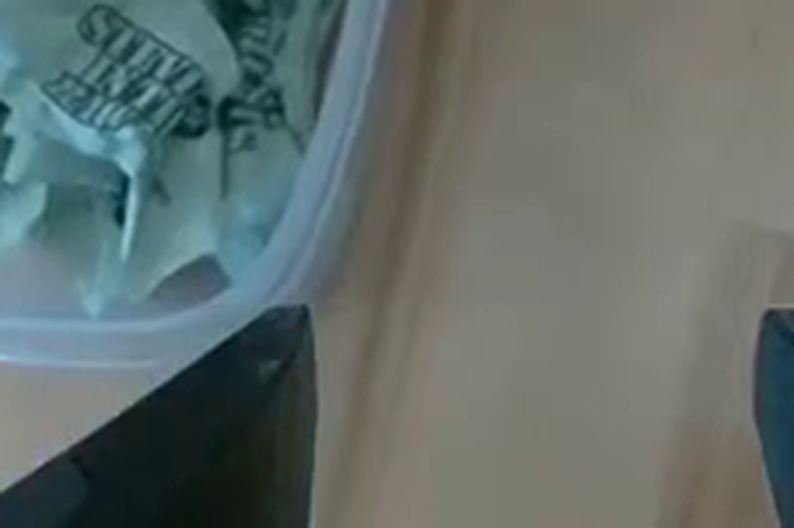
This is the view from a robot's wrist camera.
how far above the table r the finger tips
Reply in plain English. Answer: The tool tip's height over the table is 9.1 centimeters.
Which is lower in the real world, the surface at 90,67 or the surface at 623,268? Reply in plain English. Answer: The one that's lower is the surface at 623,268.
